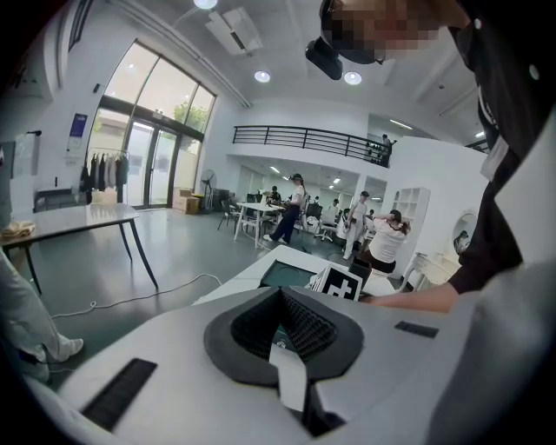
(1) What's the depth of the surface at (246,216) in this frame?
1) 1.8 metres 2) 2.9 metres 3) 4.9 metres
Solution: 2
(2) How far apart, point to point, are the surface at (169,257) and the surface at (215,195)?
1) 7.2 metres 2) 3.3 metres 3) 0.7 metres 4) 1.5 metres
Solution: 2
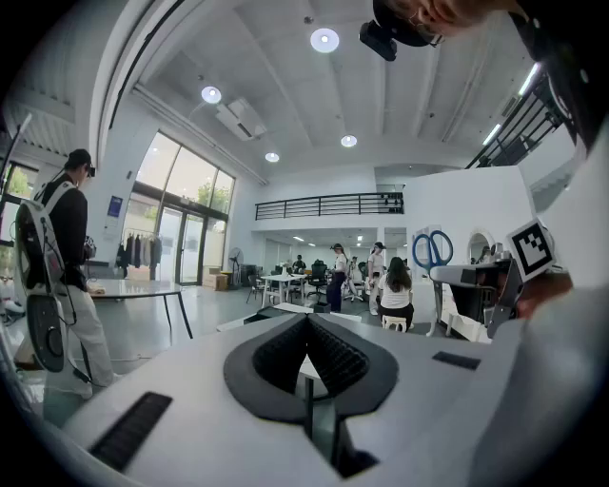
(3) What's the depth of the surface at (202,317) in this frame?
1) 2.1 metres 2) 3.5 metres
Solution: 1
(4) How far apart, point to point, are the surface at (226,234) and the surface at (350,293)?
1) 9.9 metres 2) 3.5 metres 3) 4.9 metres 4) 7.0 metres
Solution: 3
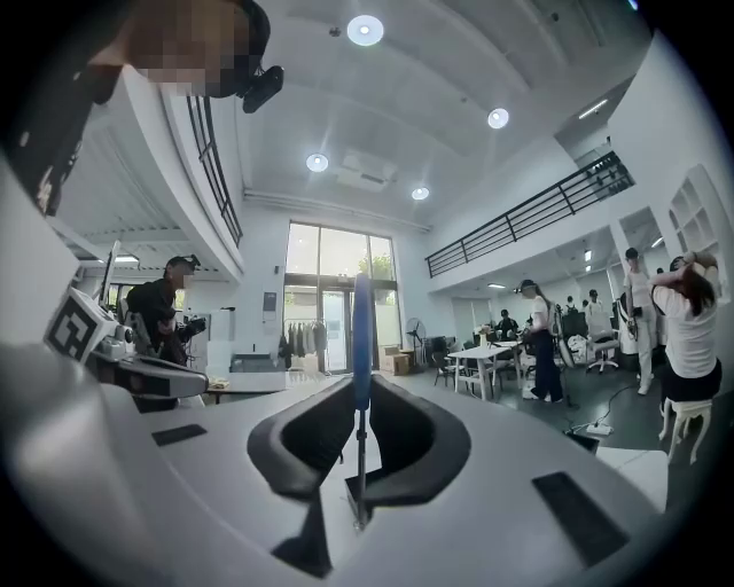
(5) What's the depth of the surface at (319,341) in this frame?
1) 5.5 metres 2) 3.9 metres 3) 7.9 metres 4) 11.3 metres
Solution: 2
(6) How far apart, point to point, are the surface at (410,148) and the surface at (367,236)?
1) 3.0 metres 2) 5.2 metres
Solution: 1
